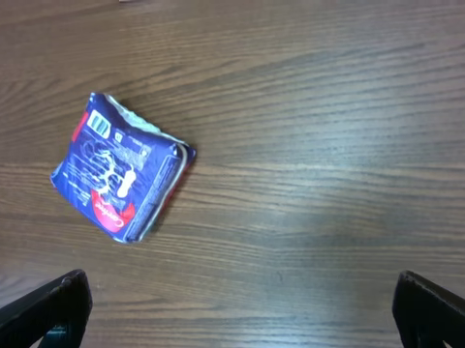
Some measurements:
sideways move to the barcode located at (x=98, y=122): Left: 156 millimeters
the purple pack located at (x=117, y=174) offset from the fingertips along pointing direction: 231 millimeters
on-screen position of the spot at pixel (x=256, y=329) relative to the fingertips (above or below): Below
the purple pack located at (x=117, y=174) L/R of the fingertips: Left
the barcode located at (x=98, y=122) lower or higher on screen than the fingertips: Higher
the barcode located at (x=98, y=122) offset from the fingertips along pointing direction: 260 millimeters
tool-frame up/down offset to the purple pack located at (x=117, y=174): Down: 70 millimeters
